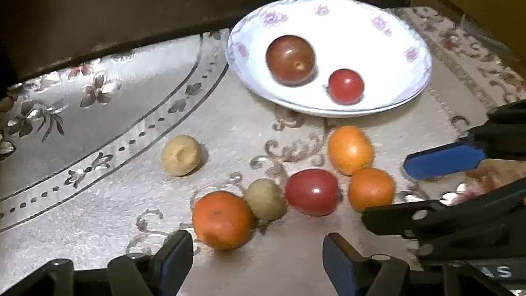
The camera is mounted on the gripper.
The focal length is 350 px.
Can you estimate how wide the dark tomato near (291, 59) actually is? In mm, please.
Measured across, the dark tomato near (291, 59) comes to 39 millimeters.
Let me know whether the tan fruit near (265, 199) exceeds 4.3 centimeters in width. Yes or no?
No
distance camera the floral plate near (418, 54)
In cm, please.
The z-distance from the camera to the floral plate near (418, 54) is 27.7 centimeters.
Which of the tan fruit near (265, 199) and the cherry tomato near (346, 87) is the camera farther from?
Comparing the tan fruit near (265, 199) with the cherry tomato near (346, 87), the object at greater depth is the cherry tomato.
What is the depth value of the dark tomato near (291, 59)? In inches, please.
In camera coordinates, the dark tomato near (291, 59) has a depth of 10.4 inches.
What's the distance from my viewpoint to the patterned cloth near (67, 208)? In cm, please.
From the viewpoint of this photo, the patterned cloth near (67, 208) is 22.0 centimeters away.
